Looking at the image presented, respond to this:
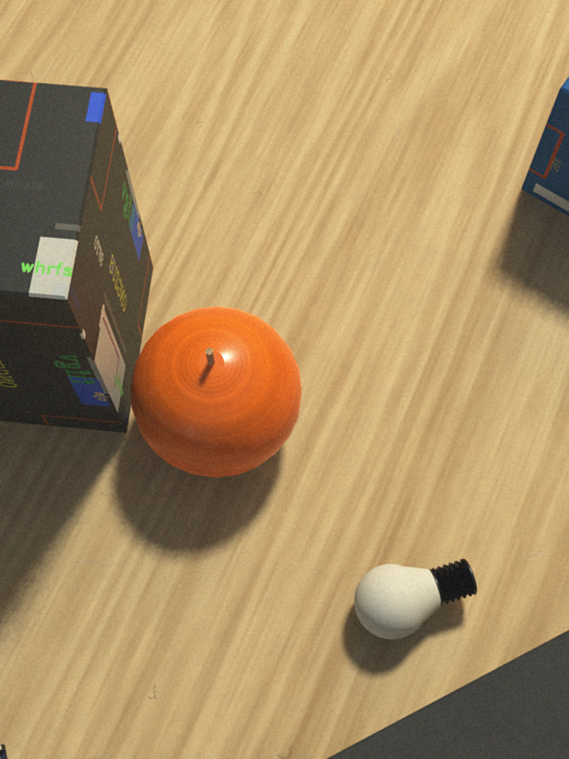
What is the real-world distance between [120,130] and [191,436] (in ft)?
0.553

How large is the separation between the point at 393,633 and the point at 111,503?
0.118 metres

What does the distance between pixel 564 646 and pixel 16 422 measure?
8.72 inches

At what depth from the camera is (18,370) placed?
364mm

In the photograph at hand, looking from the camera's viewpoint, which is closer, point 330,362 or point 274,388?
point 274,388

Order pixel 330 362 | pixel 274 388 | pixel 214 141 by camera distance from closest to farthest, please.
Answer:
pixel 274 388
pixel 330 362
pixel 214 141

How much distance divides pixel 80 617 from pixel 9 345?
0.366 feet

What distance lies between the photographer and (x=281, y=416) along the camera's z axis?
376mm

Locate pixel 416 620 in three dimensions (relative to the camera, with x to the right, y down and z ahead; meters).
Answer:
(0.046, 0.084, 0.373)

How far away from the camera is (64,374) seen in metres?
0.364

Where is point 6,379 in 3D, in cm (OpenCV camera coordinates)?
(-9.7, 0.0, 37.4)

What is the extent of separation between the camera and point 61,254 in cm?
31.0

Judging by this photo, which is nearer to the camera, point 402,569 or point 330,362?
point 402,569

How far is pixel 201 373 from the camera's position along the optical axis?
1.202ft

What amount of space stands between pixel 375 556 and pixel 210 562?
0.062 metres

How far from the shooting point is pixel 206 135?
46.9 centimetres

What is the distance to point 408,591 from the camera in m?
0.372

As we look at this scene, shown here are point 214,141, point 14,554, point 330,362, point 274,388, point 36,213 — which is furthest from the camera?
point 214,141

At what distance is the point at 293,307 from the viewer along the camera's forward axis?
1.439ft

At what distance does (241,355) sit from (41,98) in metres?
0.106

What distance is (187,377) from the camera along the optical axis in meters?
0.367

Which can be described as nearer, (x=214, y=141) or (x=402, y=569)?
(x=402, y=569)

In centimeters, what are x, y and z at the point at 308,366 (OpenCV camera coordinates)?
(1.0, -0.5, 42.9)
